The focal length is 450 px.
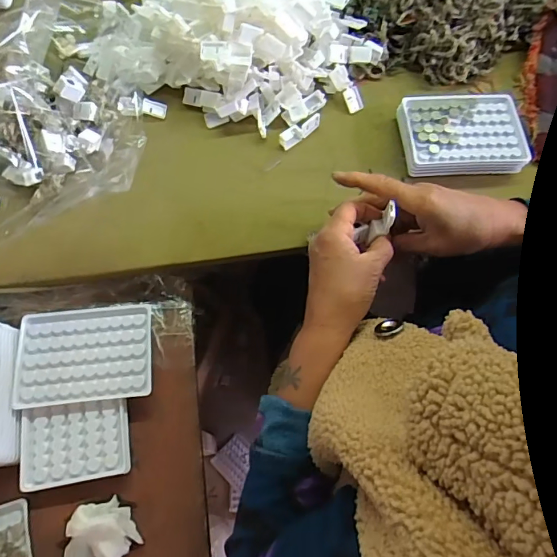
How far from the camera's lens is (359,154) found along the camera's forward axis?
1.718 ft

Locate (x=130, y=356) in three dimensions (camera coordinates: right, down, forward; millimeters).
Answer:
(-147, 78, 446)

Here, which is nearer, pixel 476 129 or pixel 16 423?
pixel 16 423

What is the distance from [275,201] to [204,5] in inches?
9.07

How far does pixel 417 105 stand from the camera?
51.4 cm

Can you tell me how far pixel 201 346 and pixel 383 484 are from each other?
3.267 feet

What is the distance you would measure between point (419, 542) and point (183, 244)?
0.363m

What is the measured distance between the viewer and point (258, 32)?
476mm

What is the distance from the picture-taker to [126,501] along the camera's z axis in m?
0.414

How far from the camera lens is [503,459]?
6.33 inches

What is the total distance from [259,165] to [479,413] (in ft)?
1.293

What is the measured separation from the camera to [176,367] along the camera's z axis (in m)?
0.464

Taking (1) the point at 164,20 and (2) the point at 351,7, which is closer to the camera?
(1) the point at 164,20

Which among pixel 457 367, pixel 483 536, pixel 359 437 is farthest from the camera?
pixel 359 437

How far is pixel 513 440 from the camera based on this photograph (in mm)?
160

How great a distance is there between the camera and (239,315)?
3.917 ft

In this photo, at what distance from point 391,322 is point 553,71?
427 mm

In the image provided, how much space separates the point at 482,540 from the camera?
0.164 metres

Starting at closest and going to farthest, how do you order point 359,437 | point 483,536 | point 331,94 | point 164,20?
point 483,536, point 359,437, point 164,20, point 331,94

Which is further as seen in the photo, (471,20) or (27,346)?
(471,20)

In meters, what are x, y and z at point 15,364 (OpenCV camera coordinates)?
(-0.260, 0.085, 0.443)

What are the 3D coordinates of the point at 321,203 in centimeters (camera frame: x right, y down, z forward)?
(4.7, -8.3, 49.5)

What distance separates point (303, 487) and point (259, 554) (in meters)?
0.055
